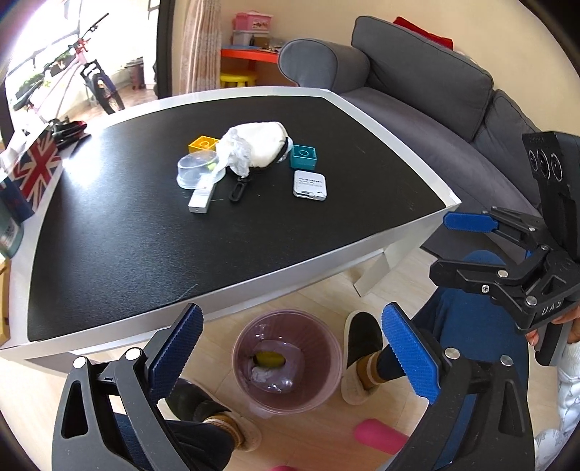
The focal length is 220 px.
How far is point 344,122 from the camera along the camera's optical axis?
429mm

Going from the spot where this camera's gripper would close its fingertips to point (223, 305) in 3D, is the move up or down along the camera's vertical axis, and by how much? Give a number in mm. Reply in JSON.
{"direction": "down", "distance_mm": 21}

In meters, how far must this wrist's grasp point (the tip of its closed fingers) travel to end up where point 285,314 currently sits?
0.315

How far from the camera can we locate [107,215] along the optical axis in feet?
0.637

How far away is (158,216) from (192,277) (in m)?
0.086

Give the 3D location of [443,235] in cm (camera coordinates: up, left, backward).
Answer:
(4.4, -61.7, -76.6)

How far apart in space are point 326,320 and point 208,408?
0.411 meters

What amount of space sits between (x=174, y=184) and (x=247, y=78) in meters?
1.342

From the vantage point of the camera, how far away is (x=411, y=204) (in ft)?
0.984

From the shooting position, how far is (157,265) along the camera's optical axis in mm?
177

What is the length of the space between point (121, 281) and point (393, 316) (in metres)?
0.217

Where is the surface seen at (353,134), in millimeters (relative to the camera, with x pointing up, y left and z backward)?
(224, -121, -397)

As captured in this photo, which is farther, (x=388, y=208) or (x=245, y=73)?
(x=245, y=73)

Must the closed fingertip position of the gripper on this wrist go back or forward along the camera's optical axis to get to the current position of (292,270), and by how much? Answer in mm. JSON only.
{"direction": "forward", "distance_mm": 80}

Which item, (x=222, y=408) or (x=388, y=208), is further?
(x=222, y=408)

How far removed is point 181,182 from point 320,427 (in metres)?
0.635

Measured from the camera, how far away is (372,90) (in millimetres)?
839

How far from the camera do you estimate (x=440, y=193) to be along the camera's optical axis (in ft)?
1.140

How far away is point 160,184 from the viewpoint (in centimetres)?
23.4

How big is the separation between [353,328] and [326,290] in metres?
0.150

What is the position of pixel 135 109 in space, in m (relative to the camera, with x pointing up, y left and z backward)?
(0.327, 0.377, -0.358)

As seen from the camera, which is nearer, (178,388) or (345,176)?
(345,176)

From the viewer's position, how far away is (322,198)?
257mm

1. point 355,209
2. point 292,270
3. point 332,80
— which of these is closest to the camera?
point 292,270

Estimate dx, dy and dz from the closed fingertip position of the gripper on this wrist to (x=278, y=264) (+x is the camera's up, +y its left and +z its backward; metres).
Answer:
(0.018, 0.013, -0.072)

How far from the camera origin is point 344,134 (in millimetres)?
389

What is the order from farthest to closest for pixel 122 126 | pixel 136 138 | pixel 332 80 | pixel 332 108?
1. pixel 332 80
2. pixel 332 108
3. pixel 122 126
4. pixel 136 138
